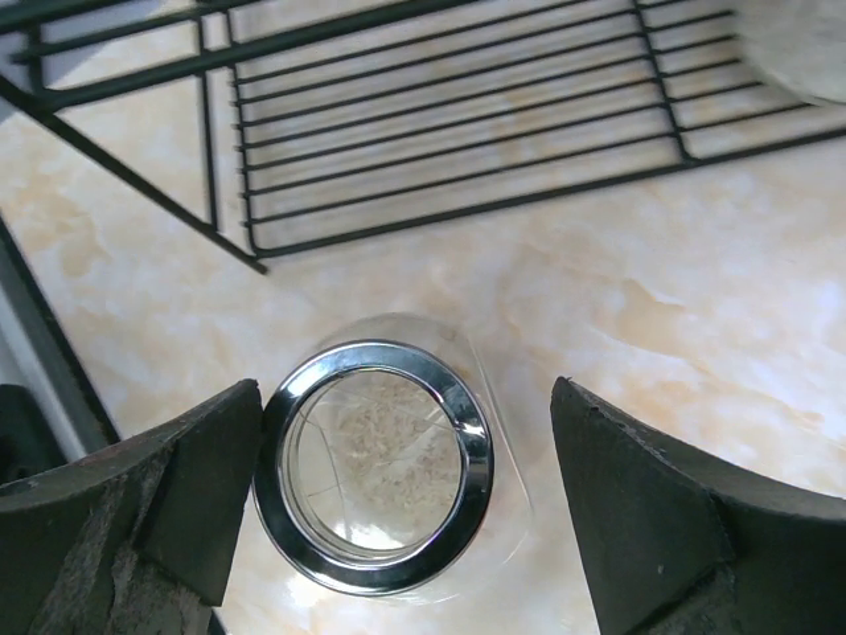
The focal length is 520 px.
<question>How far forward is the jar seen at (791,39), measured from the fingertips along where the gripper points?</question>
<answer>roughly 17.0 cm</answer>
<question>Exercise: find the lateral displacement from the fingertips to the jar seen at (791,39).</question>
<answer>17.3 cm right</answer>
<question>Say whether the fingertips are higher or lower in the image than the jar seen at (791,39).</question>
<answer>lower</answer>
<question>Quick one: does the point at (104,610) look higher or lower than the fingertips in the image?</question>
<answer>lower</answer>
